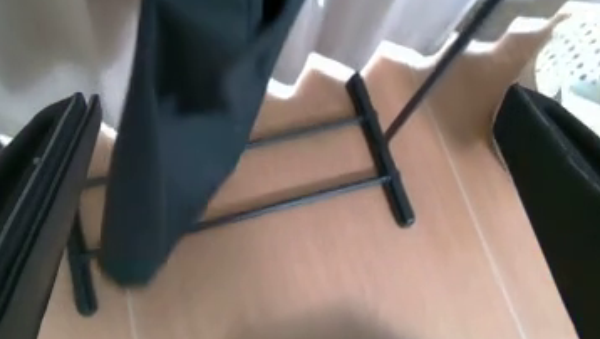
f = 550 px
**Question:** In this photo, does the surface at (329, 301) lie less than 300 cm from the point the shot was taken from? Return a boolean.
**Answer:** true

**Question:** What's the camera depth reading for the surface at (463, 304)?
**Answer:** ~131 cm

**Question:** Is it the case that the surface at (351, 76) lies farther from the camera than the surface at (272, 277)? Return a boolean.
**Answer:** true

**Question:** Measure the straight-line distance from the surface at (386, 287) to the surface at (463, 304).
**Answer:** ~18 cm

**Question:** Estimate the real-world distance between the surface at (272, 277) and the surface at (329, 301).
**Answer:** ~14 cm

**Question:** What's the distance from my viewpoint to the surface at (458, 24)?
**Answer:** ~142 cm

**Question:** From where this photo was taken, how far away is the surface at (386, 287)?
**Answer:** ~130 cm

